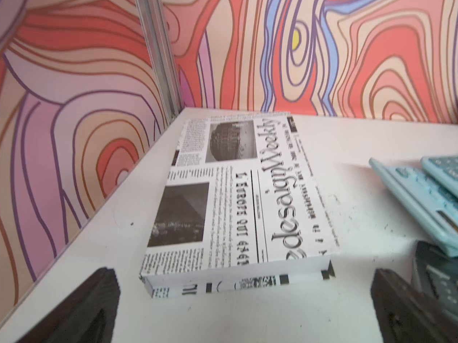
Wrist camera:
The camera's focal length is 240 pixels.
Relative to the gripper, is the light blue calculator at [457, 228] on the left? no
What is the projected distance from the fingertips to the light blue calculator at [457, 228] along the approach direction, in cm? around 12.0 centimetres
